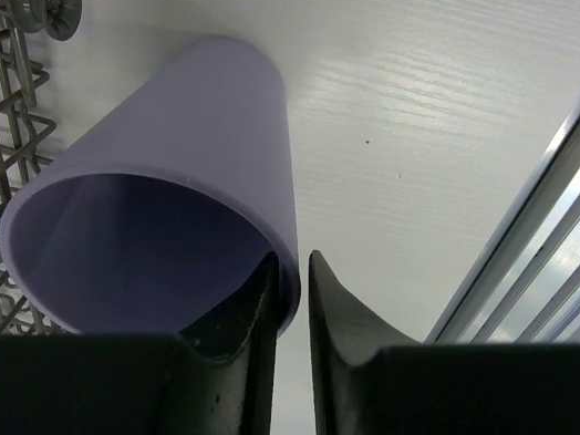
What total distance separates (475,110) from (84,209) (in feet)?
0.602

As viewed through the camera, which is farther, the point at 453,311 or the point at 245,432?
the point at 453,311

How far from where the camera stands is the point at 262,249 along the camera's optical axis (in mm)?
163

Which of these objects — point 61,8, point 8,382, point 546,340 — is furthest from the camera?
point 546,340

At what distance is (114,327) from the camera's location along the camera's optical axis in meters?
0.149

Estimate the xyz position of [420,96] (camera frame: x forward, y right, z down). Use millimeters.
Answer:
(213, 65, -60)

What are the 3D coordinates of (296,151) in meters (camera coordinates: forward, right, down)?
(0.241, 0.003, -0.037)

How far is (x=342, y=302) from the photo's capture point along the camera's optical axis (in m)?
0.099

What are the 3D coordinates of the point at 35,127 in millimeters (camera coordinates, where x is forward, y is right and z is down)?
(248, -146, -52)

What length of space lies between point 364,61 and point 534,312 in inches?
8.53

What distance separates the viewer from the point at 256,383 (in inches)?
3.08

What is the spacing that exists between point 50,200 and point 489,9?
0.190m

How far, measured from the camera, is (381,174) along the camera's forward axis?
244 mm

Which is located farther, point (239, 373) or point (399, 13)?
point (399, 13)

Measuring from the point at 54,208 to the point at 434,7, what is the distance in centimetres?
17.2

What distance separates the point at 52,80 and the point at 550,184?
28.0 centimetres

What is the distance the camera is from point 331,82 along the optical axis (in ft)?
0.701

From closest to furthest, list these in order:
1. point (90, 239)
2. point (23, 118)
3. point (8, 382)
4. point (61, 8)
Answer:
point (8, 382) → point (90, 239) → point (61, 8) → point (23, 118)

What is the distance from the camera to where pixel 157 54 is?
21.5 centimetres

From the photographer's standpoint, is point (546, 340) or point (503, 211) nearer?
point (503, 211)

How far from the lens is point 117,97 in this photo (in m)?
0.232

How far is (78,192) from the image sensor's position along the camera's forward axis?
0.485 ft

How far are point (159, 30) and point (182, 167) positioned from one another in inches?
5.46
